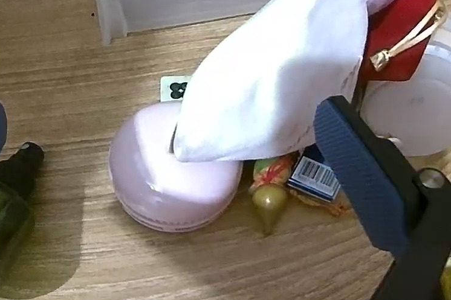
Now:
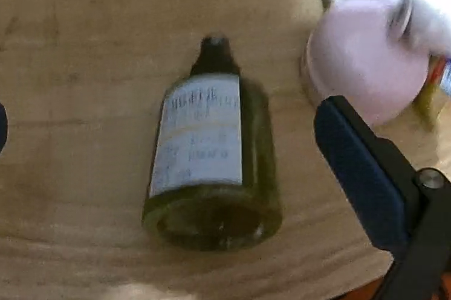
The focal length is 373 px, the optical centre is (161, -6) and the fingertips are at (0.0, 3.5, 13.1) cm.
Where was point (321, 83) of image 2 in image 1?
[116, 191]
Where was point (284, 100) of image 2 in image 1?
[97, 202]
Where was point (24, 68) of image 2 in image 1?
out of view
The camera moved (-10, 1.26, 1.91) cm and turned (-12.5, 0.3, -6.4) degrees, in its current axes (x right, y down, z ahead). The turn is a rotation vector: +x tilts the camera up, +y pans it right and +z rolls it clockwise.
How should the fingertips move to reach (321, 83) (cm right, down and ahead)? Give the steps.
In image 1: (116, 191)
Lens distortion: too large to triangulate
Depth ≈ 15.1 cm
Right of the camera ≈ 7.1 cm
Down from the camera ≈ 4.0 cm
From the fingertips = (right, down, depth) - fingertips = (7.1, 4.0, 15.1) - (0.0, 3.5, 13.1) = (7.1, 0.5, 2.0) cm
Would closing now pinch that exact spot? no
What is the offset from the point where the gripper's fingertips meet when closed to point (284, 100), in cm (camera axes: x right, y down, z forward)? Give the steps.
In image 1: (97, 202)
Lens distortion: too large to triangulate
Depth ≈ 16.2 cm
Right of the camera ≈ 5.7 cm
Down from the camera ≈ 4.9 cm
From the fingertips = (right, down, depth) - fingertips = (5.7, 4.9, 16.2) - (0.0, 3.5, 13.1) = (5.7, 1.4, 3.1) cm
Would closing now pinch that exact spot? no
